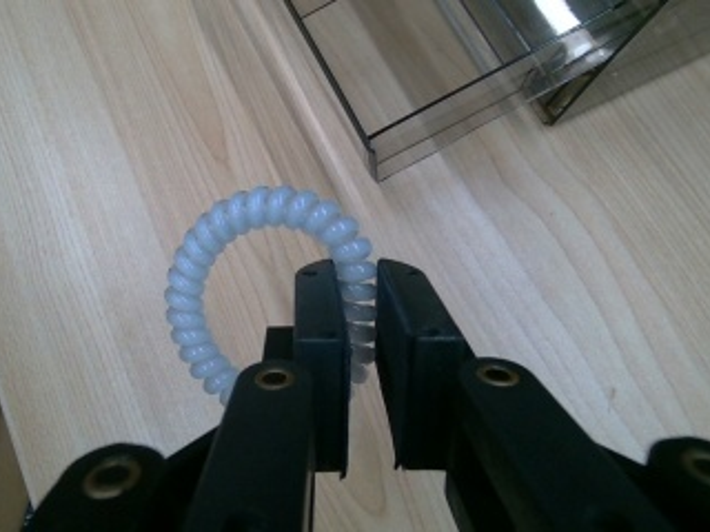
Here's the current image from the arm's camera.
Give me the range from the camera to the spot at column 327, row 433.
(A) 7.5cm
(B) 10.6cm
(A) 7.5cm
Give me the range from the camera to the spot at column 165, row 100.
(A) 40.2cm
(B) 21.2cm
(B) 21.2cm
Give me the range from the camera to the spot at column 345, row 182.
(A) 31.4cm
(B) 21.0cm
(B) 21.0cm
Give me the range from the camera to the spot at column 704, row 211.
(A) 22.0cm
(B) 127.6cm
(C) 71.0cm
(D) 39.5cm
(A) 22.0cm
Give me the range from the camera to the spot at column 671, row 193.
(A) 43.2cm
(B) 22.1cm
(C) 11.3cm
(B) 22.1cm
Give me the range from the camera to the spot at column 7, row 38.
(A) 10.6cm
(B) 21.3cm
(B) 21.3cm
